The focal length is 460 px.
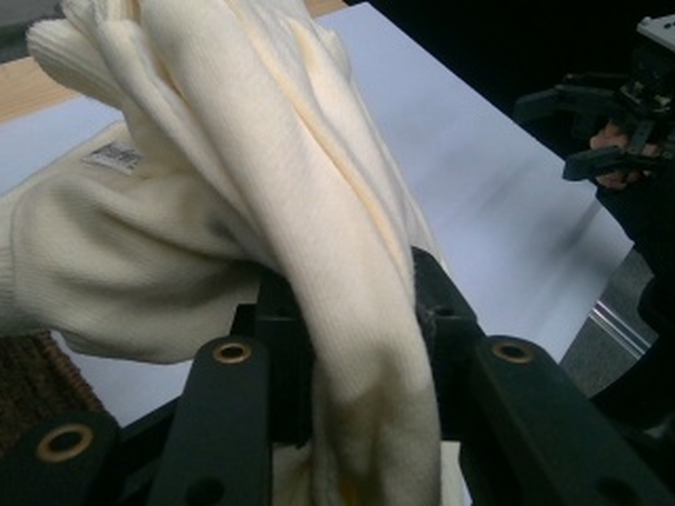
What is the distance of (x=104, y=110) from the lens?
0.43 m

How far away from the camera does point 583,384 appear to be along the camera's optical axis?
1356 mm

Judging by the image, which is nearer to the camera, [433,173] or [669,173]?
[669,173]

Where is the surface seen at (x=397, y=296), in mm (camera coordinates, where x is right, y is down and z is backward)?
(10, 7, -78)

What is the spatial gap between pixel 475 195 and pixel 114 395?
426 millimetres

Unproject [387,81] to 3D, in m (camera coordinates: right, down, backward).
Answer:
(0.063, -0.224, -0.604)

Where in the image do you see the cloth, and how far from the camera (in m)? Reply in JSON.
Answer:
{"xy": [275, 199], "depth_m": 0.075}

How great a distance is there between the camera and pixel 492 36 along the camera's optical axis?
72.2cm

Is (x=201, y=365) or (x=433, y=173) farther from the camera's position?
(x=433, y=173)

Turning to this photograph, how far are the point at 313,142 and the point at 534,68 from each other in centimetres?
75.4

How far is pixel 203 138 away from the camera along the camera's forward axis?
0.262 ft

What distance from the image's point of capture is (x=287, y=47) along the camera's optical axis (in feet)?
0.31

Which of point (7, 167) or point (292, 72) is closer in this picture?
point (292, 72)

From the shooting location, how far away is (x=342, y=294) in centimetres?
7.5

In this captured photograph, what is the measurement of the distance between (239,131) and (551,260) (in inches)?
20.34

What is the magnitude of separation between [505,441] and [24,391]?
321 mm

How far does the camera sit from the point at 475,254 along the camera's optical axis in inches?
19.39

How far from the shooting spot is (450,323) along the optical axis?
8.0 cm
